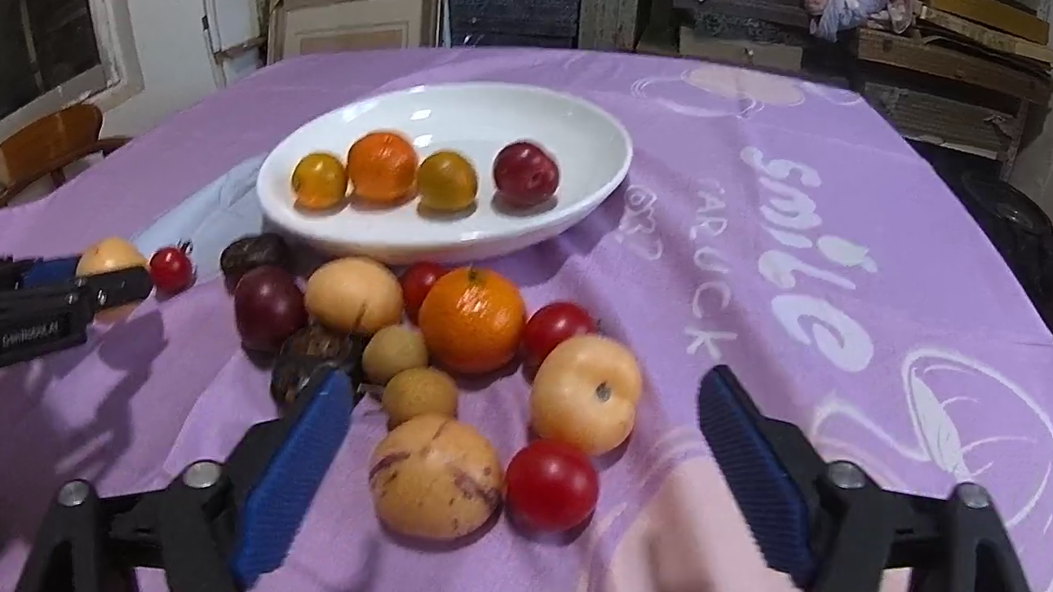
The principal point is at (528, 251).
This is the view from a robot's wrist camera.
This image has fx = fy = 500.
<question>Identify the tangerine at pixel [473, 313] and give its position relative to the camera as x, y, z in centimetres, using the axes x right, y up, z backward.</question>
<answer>(-1.9, -2.9, -20.0)</answer>
